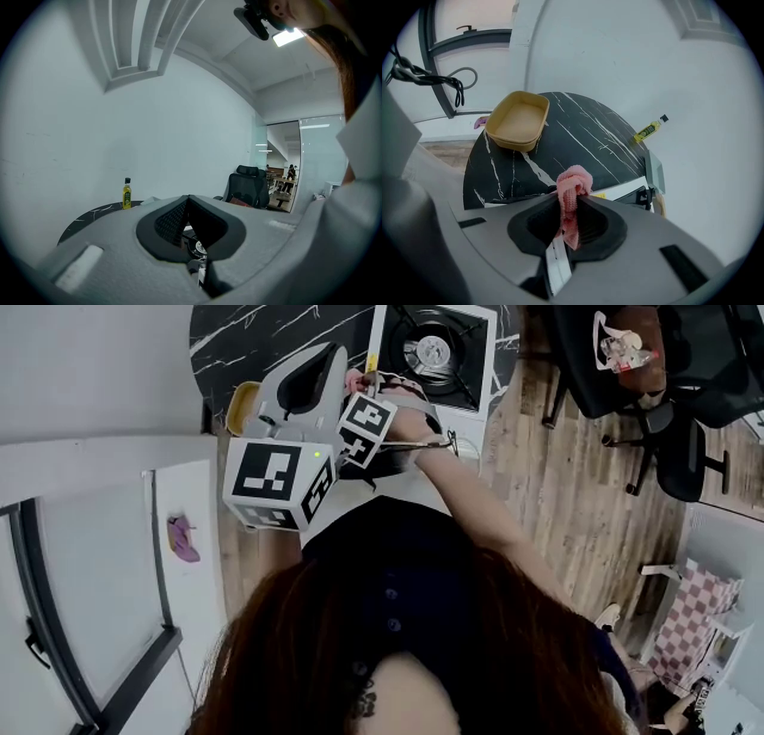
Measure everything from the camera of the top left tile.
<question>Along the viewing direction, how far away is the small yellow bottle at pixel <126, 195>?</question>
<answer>Roughly 46.3 centimetres.</answer>
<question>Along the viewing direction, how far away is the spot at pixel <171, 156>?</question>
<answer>Roughly 94.6 centimetres.</answer>
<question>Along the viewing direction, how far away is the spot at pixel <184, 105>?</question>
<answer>Roughly 101.1 centimetres.</answer>
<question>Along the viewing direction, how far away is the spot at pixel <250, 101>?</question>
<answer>Roughly 209.0 centimetres.</answer>
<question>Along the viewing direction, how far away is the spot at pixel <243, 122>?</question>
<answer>Roughly 157.8 centimetres.</answer>
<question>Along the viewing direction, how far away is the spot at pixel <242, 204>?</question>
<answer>Roughly 98.4 centimetres.</answer>
